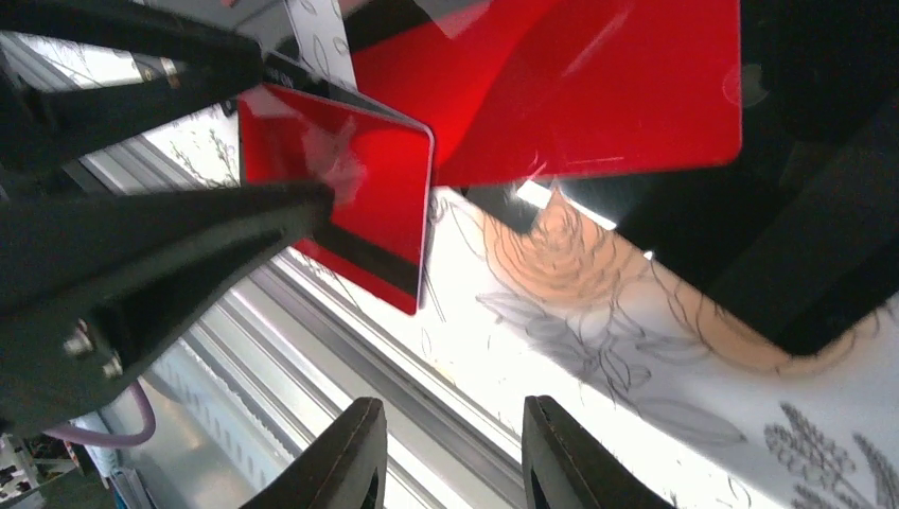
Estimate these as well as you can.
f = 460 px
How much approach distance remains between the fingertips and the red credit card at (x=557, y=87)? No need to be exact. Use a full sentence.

The approach depth from the fingertips to the red credit card at (x=557, y=87) is about 23 mm.

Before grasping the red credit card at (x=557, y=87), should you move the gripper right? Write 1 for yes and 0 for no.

1

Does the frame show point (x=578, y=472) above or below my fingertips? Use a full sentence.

In the frame, point (x=578, y=472) is below the fingertips.

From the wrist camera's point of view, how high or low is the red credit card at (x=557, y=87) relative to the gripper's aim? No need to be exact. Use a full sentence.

Relative to where the jaws point in the wrist view, the red credit card at (x=557, y=87) is 64 mm up.

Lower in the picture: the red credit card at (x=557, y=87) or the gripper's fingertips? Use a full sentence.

In the picture, the gripper's fingertips appear lower than the red credit card at (x=557, y=87).

